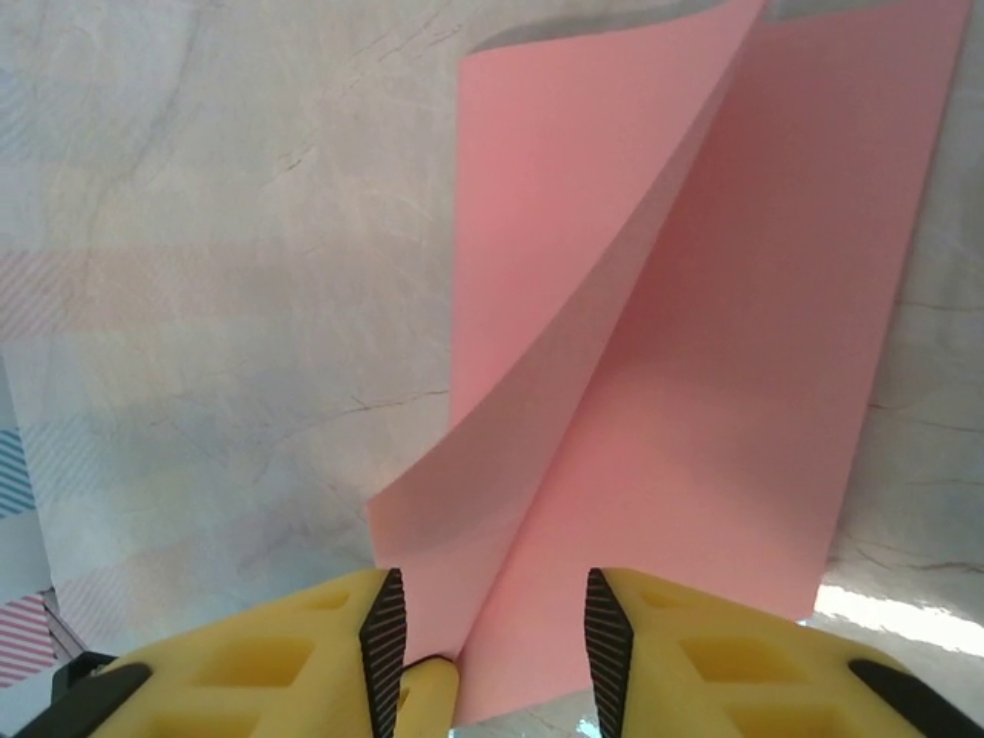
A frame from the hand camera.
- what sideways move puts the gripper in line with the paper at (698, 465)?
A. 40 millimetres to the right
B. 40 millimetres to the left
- A.
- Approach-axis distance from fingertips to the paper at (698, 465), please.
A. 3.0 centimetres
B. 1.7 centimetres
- A.
